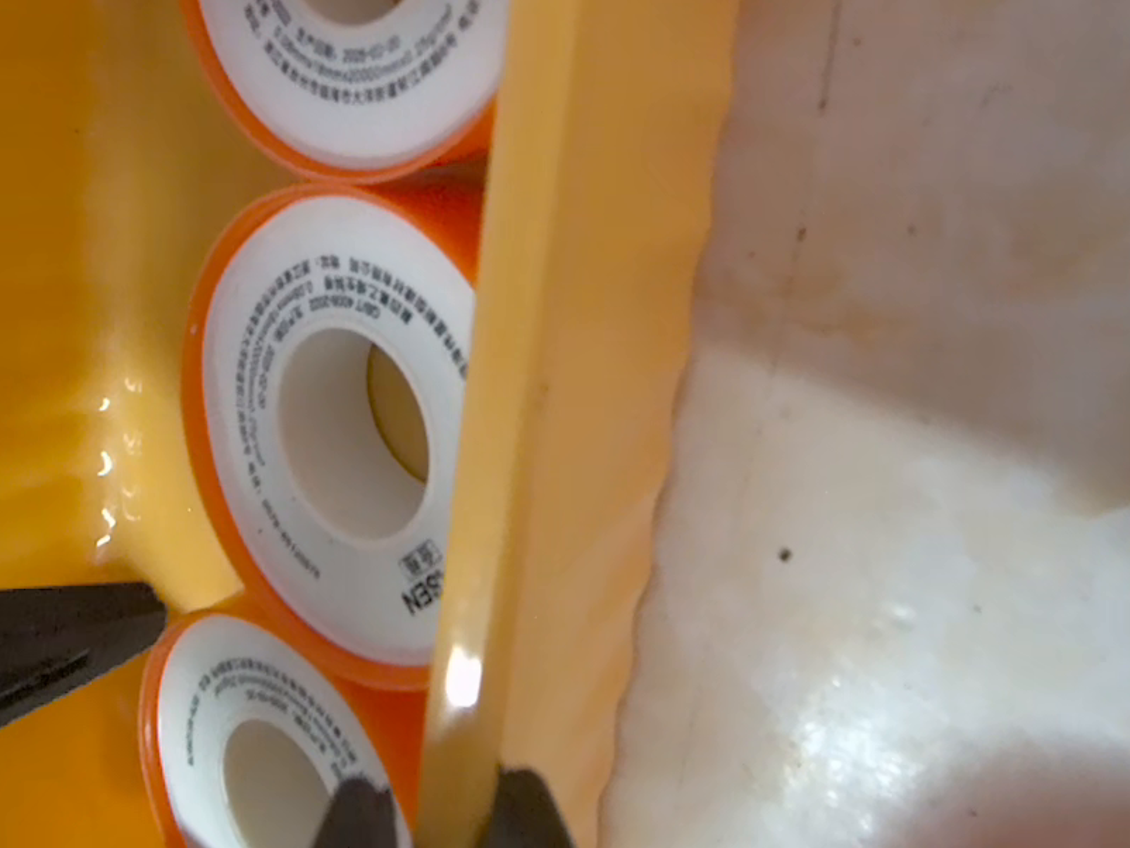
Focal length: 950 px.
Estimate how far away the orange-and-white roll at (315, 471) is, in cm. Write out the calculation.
True span ≈ 7.2 cm
Endpoints: (299, 650), (342, 187)
Span in the image = sqrt((342 - 299)^2 + (650 - 187)^2) = 465 px
Distance from the camera = focal length * true span / span in the image = 950 * 7.2 / 465 = 14.7 cm
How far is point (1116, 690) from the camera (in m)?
0.107
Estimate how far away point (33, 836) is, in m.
0.206
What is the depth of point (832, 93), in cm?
11.7
